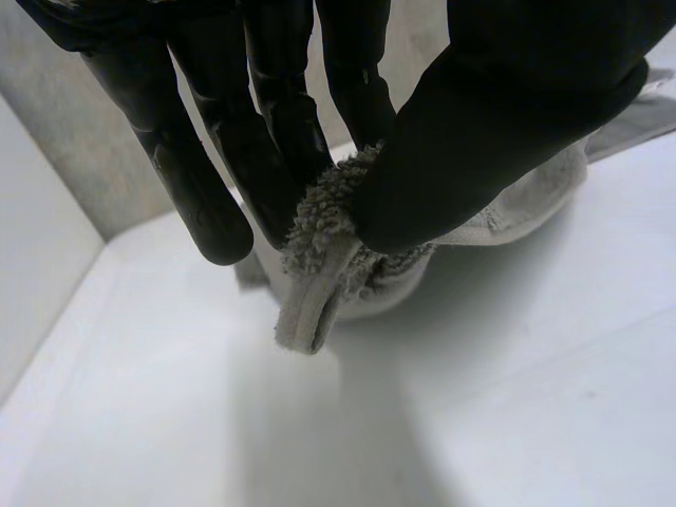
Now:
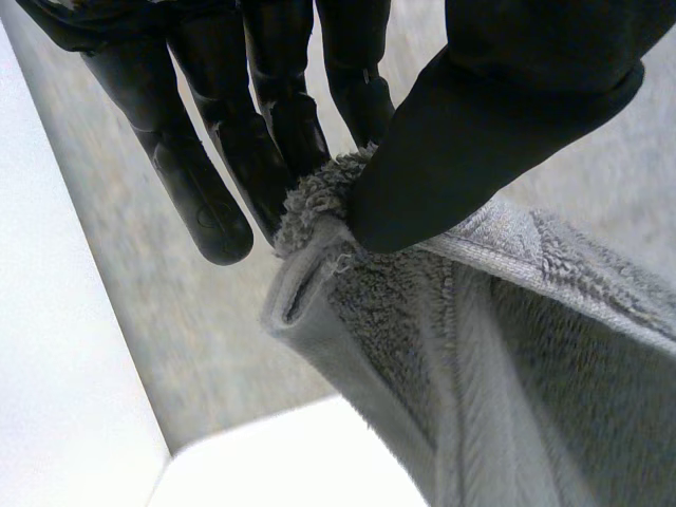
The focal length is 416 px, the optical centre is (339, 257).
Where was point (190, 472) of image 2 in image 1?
[126, 250]
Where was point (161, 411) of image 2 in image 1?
[82, 196]
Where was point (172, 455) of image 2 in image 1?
[106, 243]
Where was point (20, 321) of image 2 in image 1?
out of view
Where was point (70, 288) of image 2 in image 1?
out of view
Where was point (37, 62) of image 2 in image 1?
out of view
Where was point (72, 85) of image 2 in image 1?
out of view
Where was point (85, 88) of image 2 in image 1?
out of view
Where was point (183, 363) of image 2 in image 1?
[95, 138]
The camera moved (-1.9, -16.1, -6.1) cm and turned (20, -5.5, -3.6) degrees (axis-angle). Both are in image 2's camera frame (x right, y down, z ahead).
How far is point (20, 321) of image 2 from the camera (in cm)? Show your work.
Match in image 1: out of view, so can't triangulate
Estimated depth ≈ 48.4 cm
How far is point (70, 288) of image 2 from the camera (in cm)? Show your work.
Match in image 1: out of view, so can't triangulate
Estimated depth ≈ 59.5 cm
